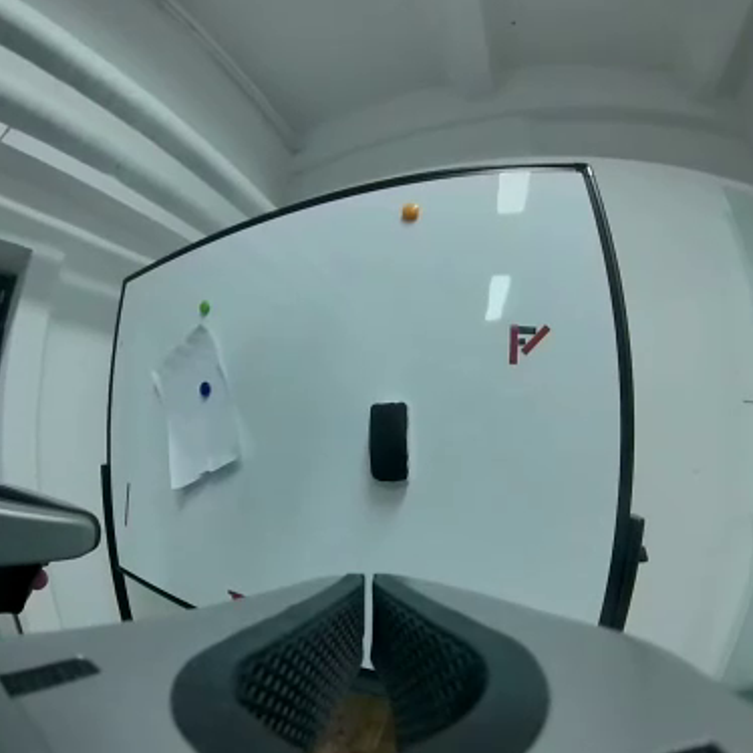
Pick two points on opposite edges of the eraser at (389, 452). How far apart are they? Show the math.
True span ≈ 11.5 cm
Edges: (389, 401), (389, 482)
Span in pixels = 482 - 401 = 81 px
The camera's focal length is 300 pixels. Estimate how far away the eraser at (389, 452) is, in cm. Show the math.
Distance from the camera = focal length × true span / span in pixels = 300 × 11.5 / 81 = 42.6 cm
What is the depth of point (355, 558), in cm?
47.2
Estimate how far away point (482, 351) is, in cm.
42.0
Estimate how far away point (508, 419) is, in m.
0.405
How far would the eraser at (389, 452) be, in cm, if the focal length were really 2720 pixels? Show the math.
Distance from the camera = focal length × true span / span in pixels = 2720 × 11.5 / 81 = 386.2 cm
